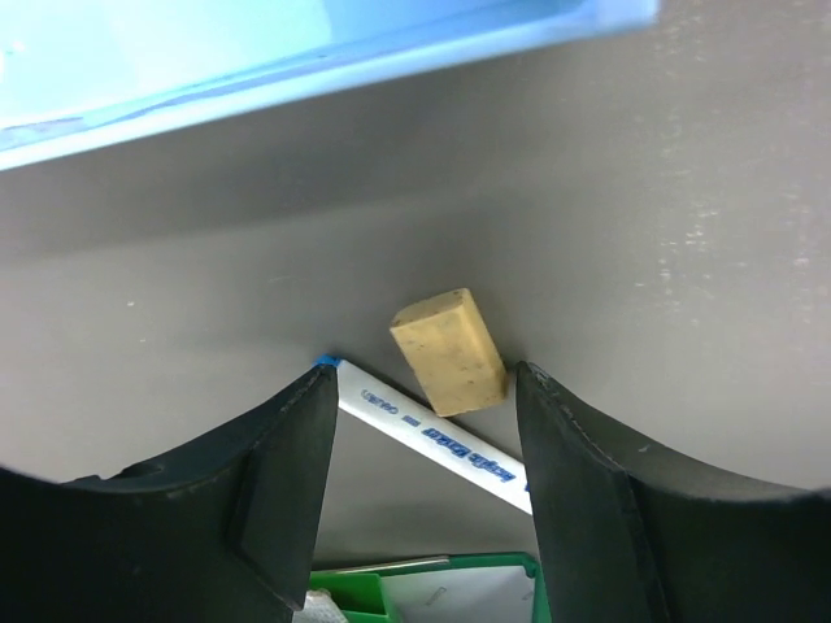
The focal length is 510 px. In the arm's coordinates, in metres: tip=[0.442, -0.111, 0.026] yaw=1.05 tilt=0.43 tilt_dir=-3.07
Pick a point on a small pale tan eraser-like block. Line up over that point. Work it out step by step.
Small pale tan eraser-like block: pixel (443, 336)
Going straight down, the gripper lands at: (425, 377)
Gap right in the picture ≈ 0.006 m
Gap up in the picture ≈ 0.018 m
Picture right, in the arm's axes = (cos(yaw), sin(yaw)) = (cos(1.05), sin(1.05)) = (0.498, 0.867)
Picture up, in the arm's axes = (-sin(yaw), cos(yaw)) = (-0.867, 0.498)
Move = gap right × picture right + gap up × picture up = 0.006 × (0.498, 0.867) + 0.018 × (-0.867, 0.498) = (-0.013, 0.014) m
Goal = tip + move = (0.442, -0.111) + (-0.013, 0.014) = (0.429, -0.097) m
Length of the move = √((-0.013)² + 0.014²) = 0.019 m
Lined up already (within 0.02 m)? 0.019 < 0.02, so yes
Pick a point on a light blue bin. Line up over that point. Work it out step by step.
Light blue bin: pixel (96, 72)
Going straight down, the gripper lands at: (425, 377)
Gap right in the picture ≈ -0.085 m
Gap up in the picture ≈ 0.082 m
Picture right, in the arm's axes = (cos(yaw), sin(yaw)) = (cos(1.05), sin(1.05)) = (0.498, 0.867)
Picture up, in the arm's axes = (-sin(yaw), cos(yaw)) = (-0.867, 0.498)
Move = gap right × picture right + gap up × picture up = -0.085 × (0.498, 0.867) + 0.082 × (-0.867, 0.498) = (-0.113, -0.033) m
Goal = tip + move = (0.442, -0.111) + (-0.113, -0.033) = (0.329, -0.144) m
Length of the move = √((-0.113)² + (-0.033)²) = 0.118 m
Lined up already (within 0.02 m)? 0.118 ≥ 0.02, so no
